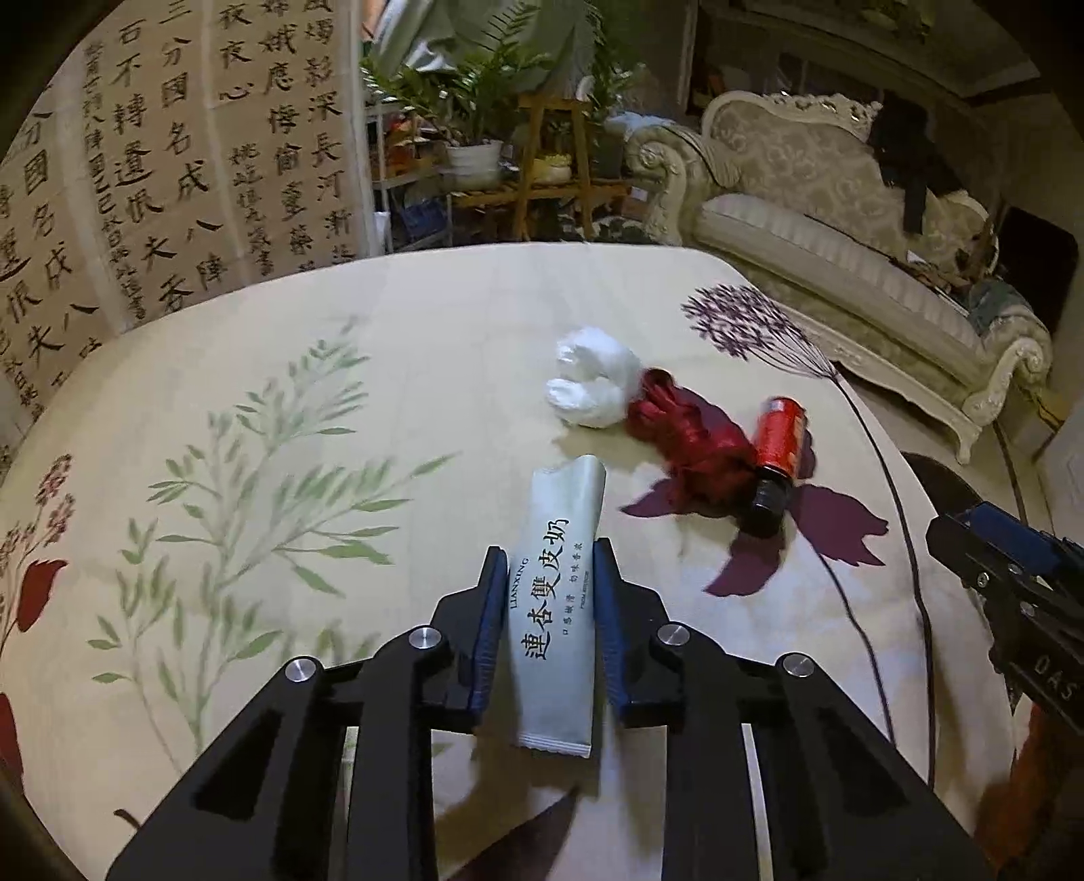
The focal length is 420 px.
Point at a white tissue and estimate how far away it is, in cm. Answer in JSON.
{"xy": [600, 371], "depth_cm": 17.1}
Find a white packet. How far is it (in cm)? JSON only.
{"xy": [551, 604], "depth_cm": 10.9}
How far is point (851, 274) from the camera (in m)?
1.039
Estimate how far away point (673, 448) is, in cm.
16.6
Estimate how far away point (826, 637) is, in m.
0.122
